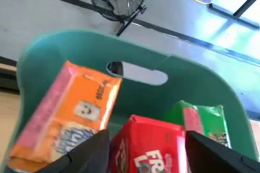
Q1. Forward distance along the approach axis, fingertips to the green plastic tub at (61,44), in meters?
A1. 0.05m ahead.

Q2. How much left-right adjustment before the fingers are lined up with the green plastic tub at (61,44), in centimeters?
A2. Best guess: 6cm left.

